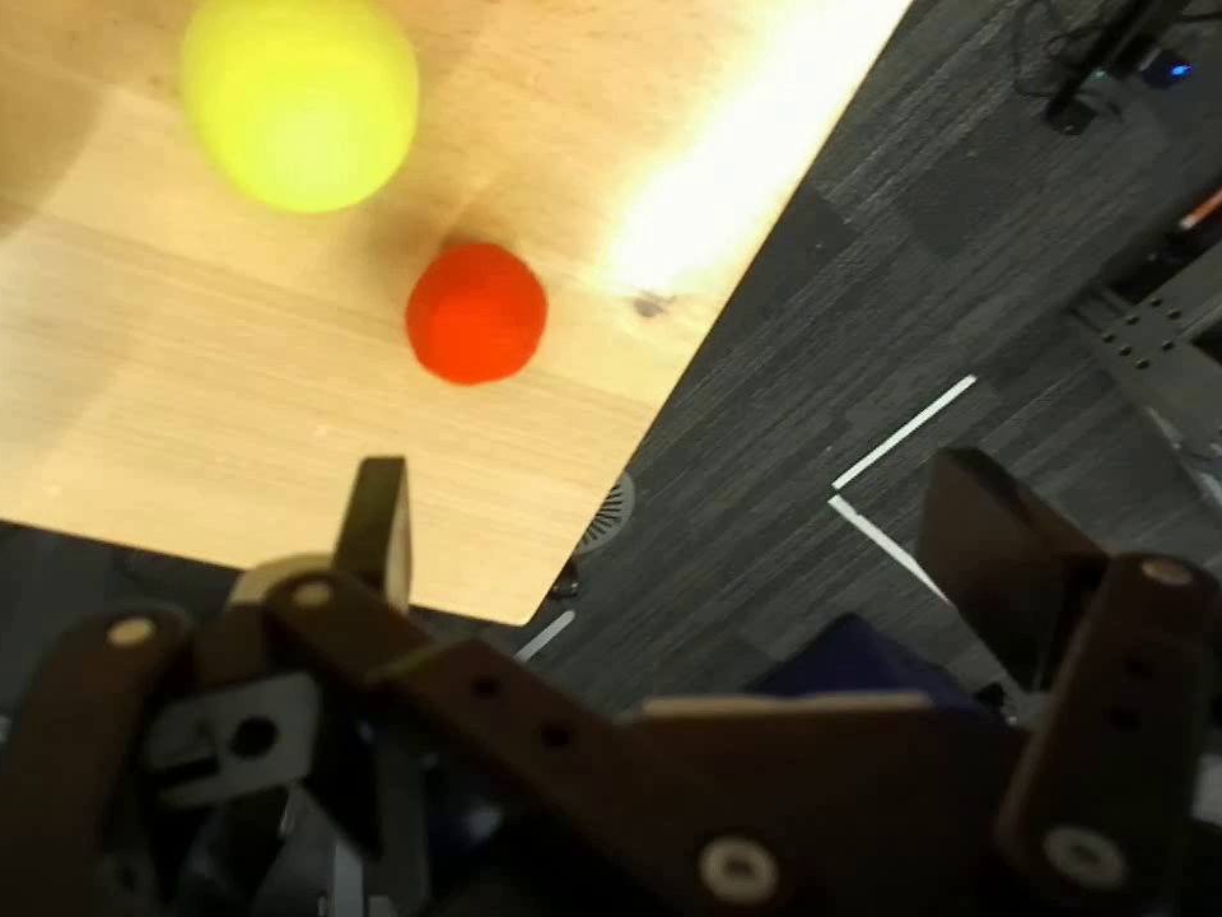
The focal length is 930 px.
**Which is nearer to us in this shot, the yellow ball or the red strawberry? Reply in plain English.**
The yellow ball is closer to the camera.

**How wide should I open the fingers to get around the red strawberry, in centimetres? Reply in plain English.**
Probably around 4.3 centimeters.

